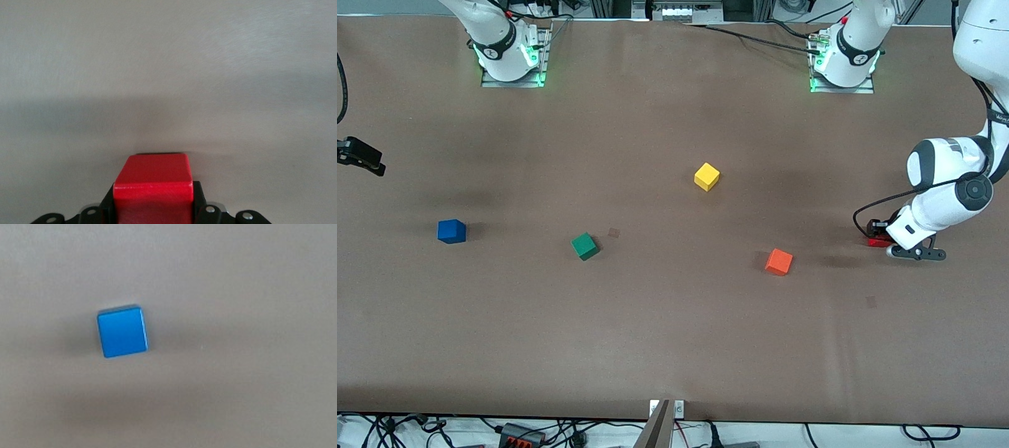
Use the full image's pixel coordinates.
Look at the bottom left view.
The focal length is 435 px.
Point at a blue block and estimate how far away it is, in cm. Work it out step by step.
Location: (121, 333)
Opposite edges: (118, 306), (126, 355)
Apparent size = √((126 - 118)² + (355 - 306)²) = 50 px
Real size ≈ 5.5 cm
Depth = focal length · real size / apparent size = 435 · 5.5 / 50 = 47.9 cm
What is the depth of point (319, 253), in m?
0.515
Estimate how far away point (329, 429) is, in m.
0.553
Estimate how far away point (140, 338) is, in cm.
48.0
